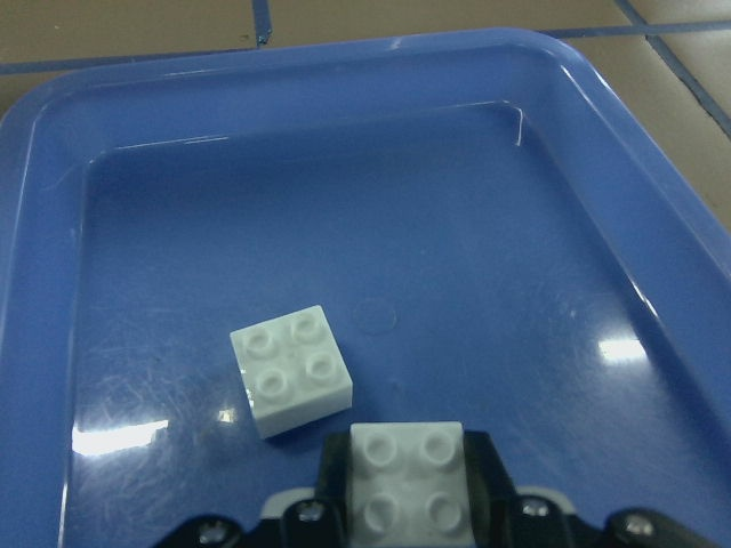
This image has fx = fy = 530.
**Not the pixel distance, the real one: how far is the spot at pixel (602,380) from the spot at pixel (696,361) in centimetres?**
3.5cm

**Not the pixel distance, the real one: how far is the spot at pixel (70,246) from the spot at pixel (412,338) in centimetres?**
14.2cm

**Not the pixel distance, the real one: how far is the spot at pixel (46,371) from the spot at pixel (416,82) in centimetres?**
20.5cm

**What's farther from the viewpoint: the spot at pixel (46,371) or the spot at pixel (636,179)?**
the spot at pixel (636,179)

**Please tell me the depth of the spot at pixel (602,380) as seen from the camera. (in centimetres)**
19.1cm

**Please compare the spot at pixel (416,82) and the spot at pixel (70,246) and say which is nearer to the camera.**
the spot at pixel (70,246)

